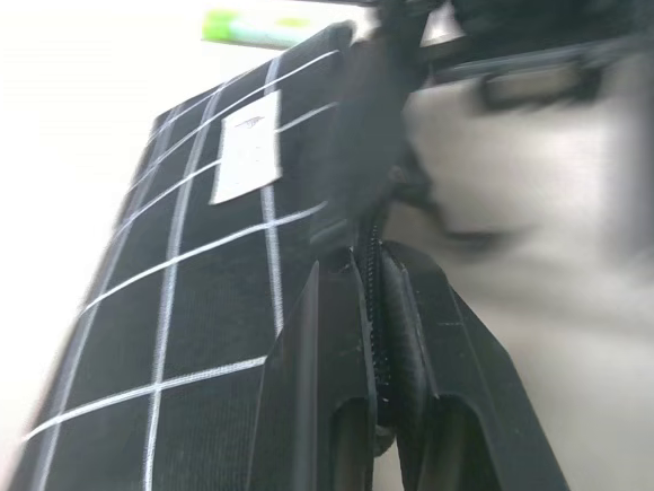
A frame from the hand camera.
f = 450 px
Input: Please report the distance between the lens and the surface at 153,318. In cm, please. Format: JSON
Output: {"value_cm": 14.9}
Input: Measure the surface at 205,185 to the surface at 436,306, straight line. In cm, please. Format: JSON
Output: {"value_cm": 14.2}
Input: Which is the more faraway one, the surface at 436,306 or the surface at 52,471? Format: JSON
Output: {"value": "surface at 52,471"}
